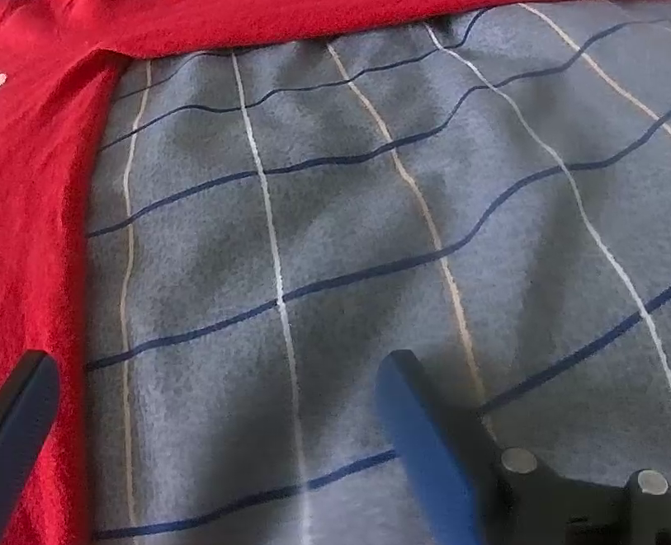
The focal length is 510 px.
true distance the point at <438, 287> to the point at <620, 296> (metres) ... 0.05
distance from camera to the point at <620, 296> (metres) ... 0.12
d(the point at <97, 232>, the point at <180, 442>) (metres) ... 0.09
